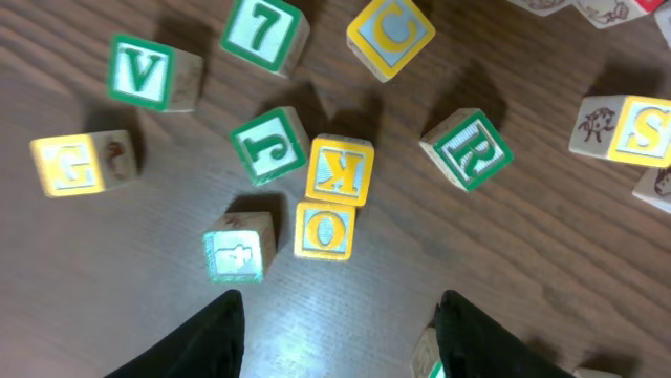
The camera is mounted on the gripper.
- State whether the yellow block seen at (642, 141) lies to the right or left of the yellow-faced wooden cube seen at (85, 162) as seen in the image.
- right
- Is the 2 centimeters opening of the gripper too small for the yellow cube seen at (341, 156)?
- yes
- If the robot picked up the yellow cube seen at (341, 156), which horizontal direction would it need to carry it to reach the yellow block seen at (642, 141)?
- right
